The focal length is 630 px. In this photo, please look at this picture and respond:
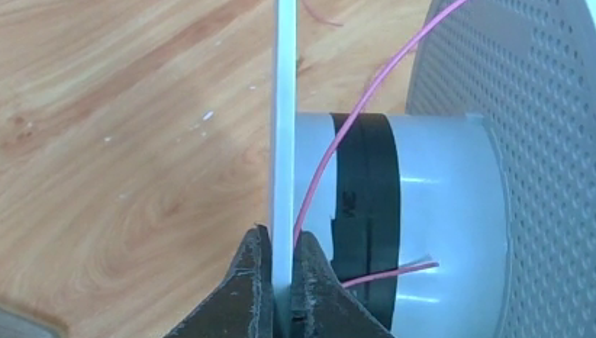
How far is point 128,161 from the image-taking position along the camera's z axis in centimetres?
42.3

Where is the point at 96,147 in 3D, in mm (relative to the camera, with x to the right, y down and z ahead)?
(-136, -15, 420)

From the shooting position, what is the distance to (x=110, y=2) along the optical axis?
0.438 metres

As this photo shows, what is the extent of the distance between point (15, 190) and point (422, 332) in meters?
0.323

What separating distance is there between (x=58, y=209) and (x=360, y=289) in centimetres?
29.9

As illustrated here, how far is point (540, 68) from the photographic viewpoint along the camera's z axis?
5.90 inches

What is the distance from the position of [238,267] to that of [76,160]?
33.1 cm

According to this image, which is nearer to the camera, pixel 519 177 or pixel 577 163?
pixel 577 163

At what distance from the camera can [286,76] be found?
4.68 inches

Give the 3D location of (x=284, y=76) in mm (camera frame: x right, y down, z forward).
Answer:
(-3, -18, 119)

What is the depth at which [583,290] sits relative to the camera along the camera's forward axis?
0.128 meters

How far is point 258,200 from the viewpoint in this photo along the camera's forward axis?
1.432 ft

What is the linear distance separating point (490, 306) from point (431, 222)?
2.7cm

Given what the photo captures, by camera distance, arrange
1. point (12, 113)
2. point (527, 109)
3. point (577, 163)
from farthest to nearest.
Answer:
1. point (12, 113)
2. point (527, 109)
3. point (577, 163)

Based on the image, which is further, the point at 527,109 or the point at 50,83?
the point at 50,83

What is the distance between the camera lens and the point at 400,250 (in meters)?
0.165

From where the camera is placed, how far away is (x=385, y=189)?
0.168 meters
